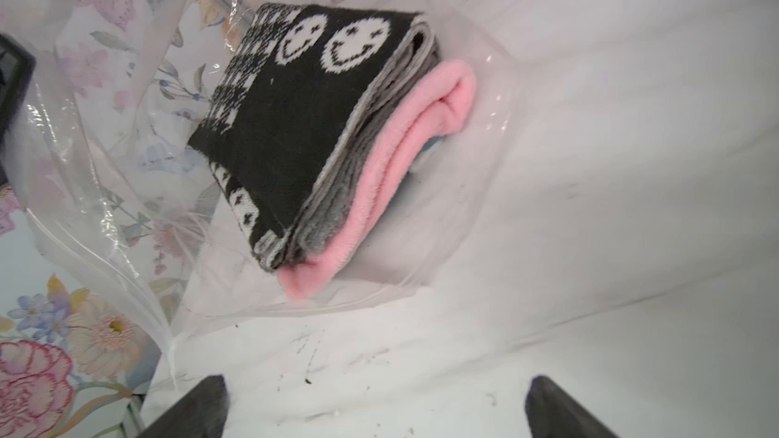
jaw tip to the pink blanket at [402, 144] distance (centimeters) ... 19.2
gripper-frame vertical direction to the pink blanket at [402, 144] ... up
